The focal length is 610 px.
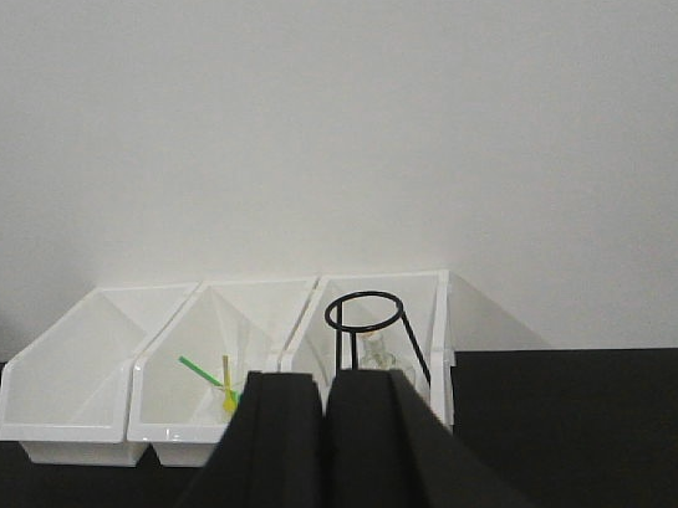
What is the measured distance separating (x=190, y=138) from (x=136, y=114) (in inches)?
2.76

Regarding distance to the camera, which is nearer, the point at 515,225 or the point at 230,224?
the point at 515,225

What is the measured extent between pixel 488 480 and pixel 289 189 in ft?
2.145

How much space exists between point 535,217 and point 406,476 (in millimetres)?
635

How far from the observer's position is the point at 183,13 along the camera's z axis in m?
0.661

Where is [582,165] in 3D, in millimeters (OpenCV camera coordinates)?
(253, -92, 652)

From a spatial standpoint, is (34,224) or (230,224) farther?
(34,224)

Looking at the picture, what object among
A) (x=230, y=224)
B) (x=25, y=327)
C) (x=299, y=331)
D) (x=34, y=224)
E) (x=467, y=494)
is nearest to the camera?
(x=467, y=494)

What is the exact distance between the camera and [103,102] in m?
0.720

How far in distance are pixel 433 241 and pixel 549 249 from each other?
4.95 inches

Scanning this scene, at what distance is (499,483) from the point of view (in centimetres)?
8.1

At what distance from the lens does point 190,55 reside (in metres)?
0.679

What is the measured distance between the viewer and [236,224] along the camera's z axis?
0.753 meters

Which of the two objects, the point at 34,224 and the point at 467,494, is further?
the point at 34,224

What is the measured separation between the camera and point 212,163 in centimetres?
72.7

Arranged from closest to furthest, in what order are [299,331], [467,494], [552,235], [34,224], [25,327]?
1. [467,494]
2. [299,331]
3. [552,235]
4. [34,224]
5. [25,327]

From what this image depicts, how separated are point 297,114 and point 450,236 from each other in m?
0.221

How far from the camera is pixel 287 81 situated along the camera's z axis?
0.671 meters

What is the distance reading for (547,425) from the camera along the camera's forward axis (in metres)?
0.623

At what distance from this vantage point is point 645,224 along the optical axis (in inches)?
26.18

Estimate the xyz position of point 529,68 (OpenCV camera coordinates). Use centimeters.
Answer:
(18.9, -18.5, 62.4)

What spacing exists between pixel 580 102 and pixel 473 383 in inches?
12.56

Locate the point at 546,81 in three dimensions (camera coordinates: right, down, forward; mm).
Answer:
(207, -173, 626)
